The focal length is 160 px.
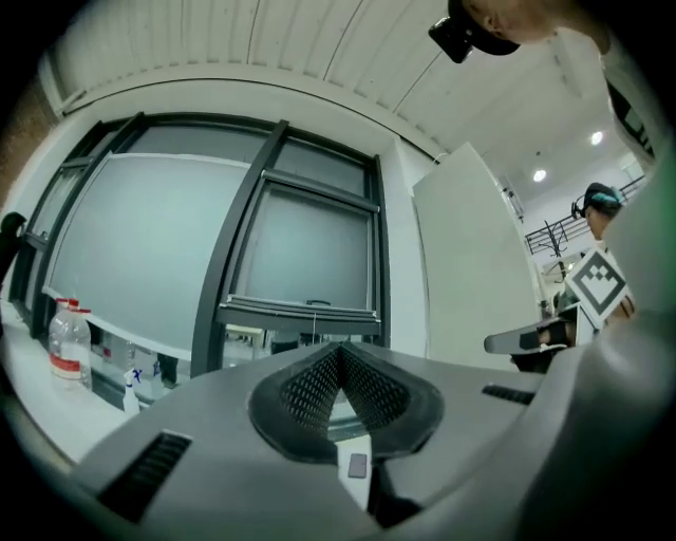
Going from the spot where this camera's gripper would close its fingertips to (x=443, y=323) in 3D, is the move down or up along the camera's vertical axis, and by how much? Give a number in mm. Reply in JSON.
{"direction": "down", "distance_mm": 168}

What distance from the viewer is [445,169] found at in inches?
25.22

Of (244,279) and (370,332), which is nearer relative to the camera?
(244,279)

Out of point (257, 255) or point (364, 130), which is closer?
point (257, 255)

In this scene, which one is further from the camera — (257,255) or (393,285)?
(393,285)

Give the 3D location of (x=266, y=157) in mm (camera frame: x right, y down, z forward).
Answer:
(-468, -719, 862)

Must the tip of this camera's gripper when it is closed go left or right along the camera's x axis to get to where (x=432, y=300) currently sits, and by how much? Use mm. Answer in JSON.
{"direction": "right", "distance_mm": 399}

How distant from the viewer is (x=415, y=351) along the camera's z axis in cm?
65.1

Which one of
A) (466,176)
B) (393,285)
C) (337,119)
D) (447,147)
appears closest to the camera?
(466,176)

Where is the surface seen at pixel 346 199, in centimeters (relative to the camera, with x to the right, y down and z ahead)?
(5.4, -47.1, 102.9)

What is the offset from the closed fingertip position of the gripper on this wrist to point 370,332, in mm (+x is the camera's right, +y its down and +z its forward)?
(169, 308, 748)

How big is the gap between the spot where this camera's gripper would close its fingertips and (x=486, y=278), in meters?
0.589

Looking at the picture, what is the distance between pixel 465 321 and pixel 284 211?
1.072m

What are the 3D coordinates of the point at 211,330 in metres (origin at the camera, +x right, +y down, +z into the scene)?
(-0.533, 0.259, 0.540)

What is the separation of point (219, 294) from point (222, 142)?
1.274 m

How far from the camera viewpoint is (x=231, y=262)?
2.185 ft

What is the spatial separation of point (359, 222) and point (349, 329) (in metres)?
0.755

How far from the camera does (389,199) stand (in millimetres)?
1117

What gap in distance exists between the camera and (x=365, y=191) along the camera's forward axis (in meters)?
1.369

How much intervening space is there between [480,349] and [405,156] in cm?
136.7

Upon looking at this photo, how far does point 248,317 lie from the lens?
0.643 meters

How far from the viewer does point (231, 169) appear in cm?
84.7

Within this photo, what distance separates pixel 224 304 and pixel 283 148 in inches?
52.08

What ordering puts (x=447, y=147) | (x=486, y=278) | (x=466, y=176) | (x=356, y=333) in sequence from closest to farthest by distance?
(x=486, y=278)
(x=466, y=176)
(x=356, y=333)
(x=447, y=147)

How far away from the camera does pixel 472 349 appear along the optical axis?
1.363 feet

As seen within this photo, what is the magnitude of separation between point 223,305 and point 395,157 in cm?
152.1

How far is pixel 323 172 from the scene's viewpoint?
124.0 centimetres
